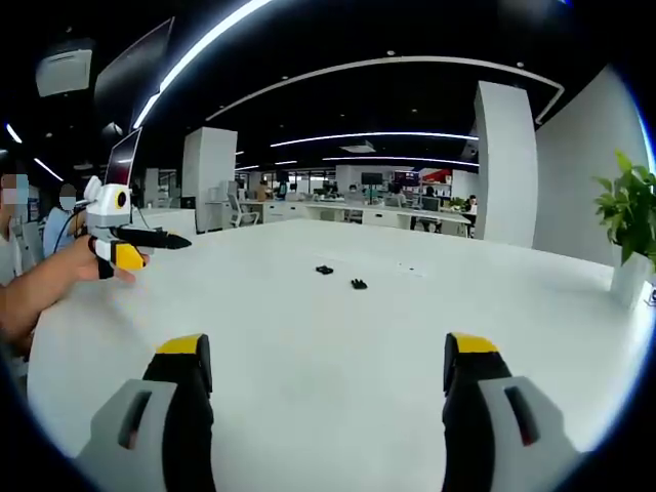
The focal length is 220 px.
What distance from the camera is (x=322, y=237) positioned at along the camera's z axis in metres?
0.749

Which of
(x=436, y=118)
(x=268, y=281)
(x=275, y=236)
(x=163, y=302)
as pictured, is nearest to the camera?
(x=163, y=302)

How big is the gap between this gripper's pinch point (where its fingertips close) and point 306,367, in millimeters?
69

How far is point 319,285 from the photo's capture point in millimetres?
346

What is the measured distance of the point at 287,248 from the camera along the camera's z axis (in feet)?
1.891

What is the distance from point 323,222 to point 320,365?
0.978m

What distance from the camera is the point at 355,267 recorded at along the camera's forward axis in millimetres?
448

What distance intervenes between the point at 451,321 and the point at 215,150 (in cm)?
519.6

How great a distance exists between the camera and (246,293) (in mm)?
298

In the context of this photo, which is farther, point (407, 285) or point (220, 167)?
point (220, 167)

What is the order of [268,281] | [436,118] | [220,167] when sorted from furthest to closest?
[220,167] → [436,118] → [268,281]

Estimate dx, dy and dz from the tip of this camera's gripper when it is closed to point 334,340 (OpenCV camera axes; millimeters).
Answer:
(-4, 44, 76)

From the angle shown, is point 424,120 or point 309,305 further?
point 424,120

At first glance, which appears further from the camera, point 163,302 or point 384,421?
point 163,302

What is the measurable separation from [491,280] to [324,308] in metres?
0.372

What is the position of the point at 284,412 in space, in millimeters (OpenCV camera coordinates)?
(-30, 117, 112)

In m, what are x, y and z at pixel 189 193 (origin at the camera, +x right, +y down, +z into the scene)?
(-3.218, -1.172, 4.135)

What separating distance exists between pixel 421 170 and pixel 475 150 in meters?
1.639

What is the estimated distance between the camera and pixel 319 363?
169 mm

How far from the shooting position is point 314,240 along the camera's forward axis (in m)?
0.697

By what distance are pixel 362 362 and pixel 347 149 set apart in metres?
5.384

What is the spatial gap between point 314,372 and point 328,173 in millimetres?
5223

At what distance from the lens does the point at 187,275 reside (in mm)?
340

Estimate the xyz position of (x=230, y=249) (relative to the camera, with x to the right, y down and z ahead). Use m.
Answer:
(-0.263, 0.016, 0.537)

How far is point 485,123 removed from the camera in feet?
5.670

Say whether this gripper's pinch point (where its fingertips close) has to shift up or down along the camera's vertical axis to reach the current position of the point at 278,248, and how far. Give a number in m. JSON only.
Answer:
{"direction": "up", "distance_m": 0.042}

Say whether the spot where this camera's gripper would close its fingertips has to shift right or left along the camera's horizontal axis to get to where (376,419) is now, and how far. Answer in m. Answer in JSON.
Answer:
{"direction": "right", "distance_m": 0.022}
